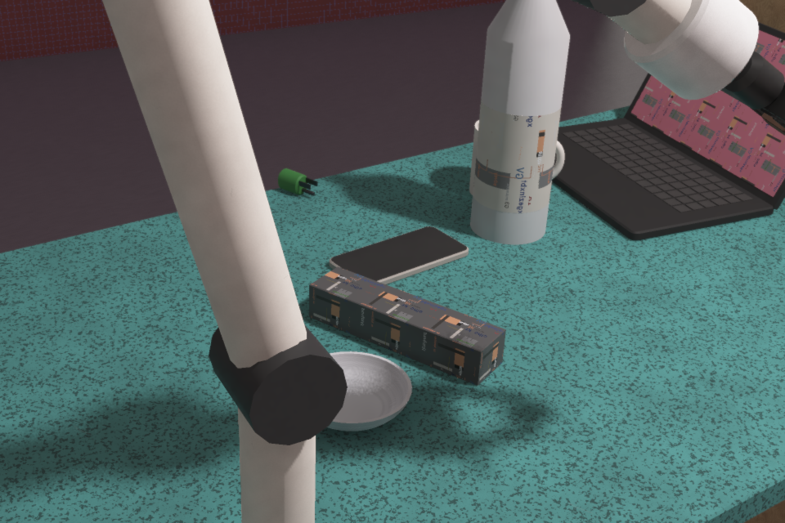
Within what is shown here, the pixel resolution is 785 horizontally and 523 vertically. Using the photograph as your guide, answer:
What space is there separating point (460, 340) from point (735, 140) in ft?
1.983

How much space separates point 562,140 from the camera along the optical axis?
1.462 meters

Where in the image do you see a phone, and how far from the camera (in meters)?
(401,255), 1.159 meters

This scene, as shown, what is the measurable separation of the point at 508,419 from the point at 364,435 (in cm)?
12.7

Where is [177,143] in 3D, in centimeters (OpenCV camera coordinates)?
(-10.7, -5.9, 53.3)

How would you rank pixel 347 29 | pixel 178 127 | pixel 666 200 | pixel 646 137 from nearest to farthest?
1. pixel 178 127
2. pixel 666 200
3. pixel 646 137
4. pixel 347 29

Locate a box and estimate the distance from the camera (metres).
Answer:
(407,324), 0.984 metres

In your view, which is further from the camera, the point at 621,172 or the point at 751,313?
the point at 621,172

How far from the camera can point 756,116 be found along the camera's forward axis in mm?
1354

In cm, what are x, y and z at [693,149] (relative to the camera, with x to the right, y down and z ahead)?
(40.3, -15.0, 142.7)

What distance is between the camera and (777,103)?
71.8 cm

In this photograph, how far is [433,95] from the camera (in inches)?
147.39

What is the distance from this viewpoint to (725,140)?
1.386 m

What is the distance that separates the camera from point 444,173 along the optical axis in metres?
1.376

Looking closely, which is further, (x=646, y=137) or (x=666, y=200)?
(x=646, y=137)

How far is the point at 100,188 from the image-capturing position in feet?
9.728

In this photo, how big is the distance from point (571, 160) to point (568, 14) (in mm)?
3516

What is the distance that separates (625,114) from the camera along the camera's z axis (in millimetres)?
1547

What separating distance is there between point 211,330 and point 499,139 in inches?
14.76
